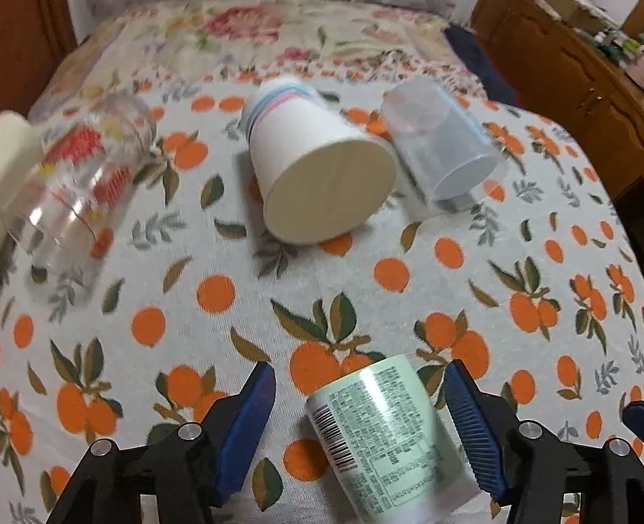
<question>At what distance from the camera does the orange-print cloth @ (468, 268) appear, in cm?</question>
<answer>I'd say 18.8 cm.</answer>
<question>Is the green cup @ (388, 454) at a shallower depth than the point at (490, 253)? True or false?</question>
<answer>True.</answer>
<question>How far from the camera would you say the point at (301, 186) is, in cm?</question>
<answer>Maybe 14.0 cm.</answer>
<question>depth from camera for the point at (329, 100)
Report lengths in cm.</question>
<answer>24.6 cm, roughly.</answer>
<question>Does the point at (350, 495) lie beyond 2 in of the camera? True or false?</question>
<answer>True.</answer>
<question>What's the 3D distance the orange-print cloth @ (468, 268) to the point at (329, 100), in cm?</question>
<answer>Straight line: 17.2 cm.</answer>
